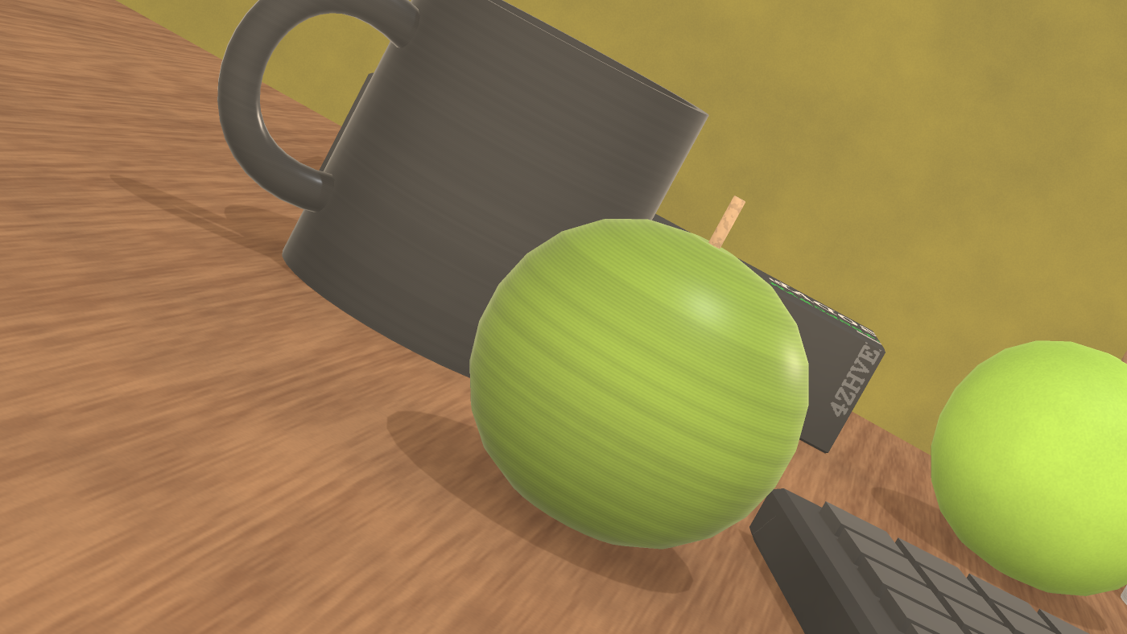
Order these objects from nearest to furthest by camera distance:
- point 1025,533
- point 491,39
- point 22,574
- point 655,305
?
point 22,574, point 655,305, point 491,39, point 1025,533

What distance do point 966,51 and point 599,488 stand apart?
68.7cm

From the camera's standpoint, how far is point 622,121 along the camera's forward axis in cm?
45.5

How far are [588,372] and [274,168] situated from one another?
0.460 ft

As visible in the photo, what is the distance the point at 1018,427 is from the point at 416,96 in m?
0.20

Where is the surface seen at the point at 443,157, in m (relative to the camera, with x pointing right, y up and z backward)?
(-0.027, 0.036, -0.454)

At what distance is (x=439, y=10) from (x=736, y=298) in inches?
5.27

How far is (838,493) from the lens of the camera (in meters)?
0.57

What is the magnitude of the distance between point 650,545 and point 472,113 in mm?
125

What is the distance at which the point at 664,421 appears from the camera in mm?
352

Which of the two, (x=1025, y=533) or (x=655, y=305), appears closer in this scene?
(x=655, y=305)

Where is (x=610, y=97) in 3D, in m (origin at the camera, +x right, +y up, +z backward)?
(0.011, 0.050, -0.452)

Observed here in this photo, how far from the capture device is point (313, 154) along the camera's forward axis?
671 mm

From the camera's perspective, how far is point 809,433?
624 mm

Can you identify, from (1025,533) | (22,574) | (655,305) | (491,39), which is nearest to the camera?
(22,574)

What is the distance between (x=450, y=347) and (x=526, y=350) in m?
0.10

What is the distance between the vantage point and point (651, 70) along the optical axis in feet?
3.36

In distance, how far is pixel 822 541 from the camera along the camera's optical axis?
41.8 centimetres

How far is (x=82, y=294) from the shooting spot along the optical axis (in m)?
0.36

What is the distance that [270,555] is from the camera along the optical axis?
28.4 cm

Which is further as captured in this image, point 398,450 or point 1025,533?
point 1025,533

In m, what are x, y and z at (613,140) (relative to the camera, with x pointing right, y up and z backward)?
(0.012, 0.040, -0.456)

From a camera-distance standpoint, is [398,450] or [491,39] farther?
[491,39]
